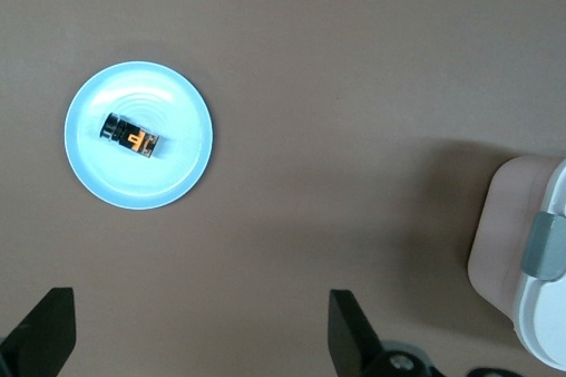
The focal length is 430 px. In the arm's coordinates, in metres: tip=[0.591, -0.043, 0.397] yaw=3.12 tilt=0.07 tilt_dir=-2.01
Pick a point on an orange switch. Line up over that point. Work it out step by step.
Orange switch: at (132, 138)
Where the gripper would land: (212, 191)
Error right in the image ~ -0.096 m
Error up in the image ~ 0.069 m
Image right, in the arm's axes = (cos(yaw), sin(yaw)) = (cos(3.12), sin(3.12)) = (-1.000, 0.022)
Image up, in the arm's axes = (-sin(yaw), cos(yaw)) = (-0.022, -1.000)
Move = error right * image right + error up * image up = -0.096 * (-1.000, 0.022) + 0.069 * (-0.022, -1.000) = (0.094, -0.071) m
Target = tip + move = (0.591, -0.043) + (0.094, -0.071) = (0.685, -0.114) m
Distance to move = sqrt(0.094**2 + (-0.071)**2) = 0.118 m
Lined up before moving (within 0.02 m)? 0.118 >= 0.02, so no
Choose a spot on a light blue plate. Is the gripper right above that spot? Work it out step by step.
Light blue plate: at (136, 190)
Where the gripper would land: (212, 191)
Error right in the image ~ -0.099 m
Error up in the image ~ 0.003 m
Image right, in the arm's axes = (cos(yaw), sin(yaw)) = (cos(3.12), sin(3.12)) = (-1.000, 0.022)
Image up, in the arm's axes = (-sin(yaw), cos(yaw)) = (-0.022, -1.000)
Move = error right * image right + error up * image up = -0.099 * (-1.000, 0.022) + 0.003 * (-0.022, -1.000) = (0.099, -0.005) m
Target = tip + move = (0.591, -0.043) + (0.099, -0.005) = (0.690, -0.048) m
Distance to move = sqrt(0.099**2 + (-0.005)**2) = 0.099 m
Lined up (within 0.02 m)? 0.099 >= 0.02, so no
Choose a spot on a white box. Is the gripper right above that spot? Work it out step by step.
White box: at (547, 267)
Where the gripper would land: (212, 191)
Error right in the image ~ 0.328 m
Error up in the image ~ -0.065 m
Image right, in the arm's axes = (cos(yaw), sin(yaw)) = (cos(3.12), sin(3.12)) = (-1.000, 0.022)
Image up, in the arm's axes = (-sin(yaw), cos(yaw)) = (-0.022, -1.000)
Move = error right * image right + error up * image up = 0.328 * (-1.000, 0.022) + (-0.065) * (-0.022, -1.000) = (-0.327, 0.072) m
Target = tip + move = (0.591, -0.043) + (-0.327, 0.072) = (0.264, 0.029) m
Distance to move = sqrt((-0.327)**2 + 0.072**2) = 0.335 m
Lined up (within 0.02 m)? 0.335 >= 0.02, so no
